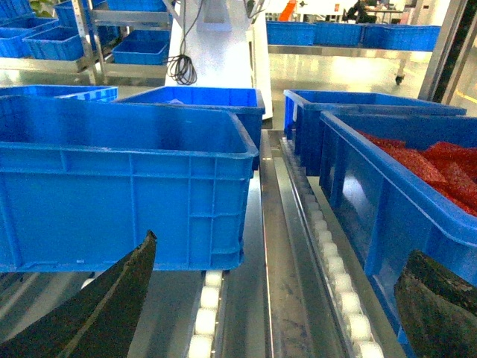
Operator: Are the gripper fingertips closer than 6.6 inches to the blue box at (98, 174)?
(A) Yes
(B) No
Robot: (B)
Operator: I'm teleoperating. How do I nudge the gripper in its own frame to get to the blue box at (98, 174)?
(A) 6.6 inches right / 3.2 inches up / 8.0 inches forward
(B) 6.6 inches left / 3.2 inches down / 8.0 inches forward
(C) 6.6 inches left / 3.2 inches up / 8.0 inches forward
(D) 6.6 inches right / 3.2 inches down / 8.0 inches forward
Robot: (B)
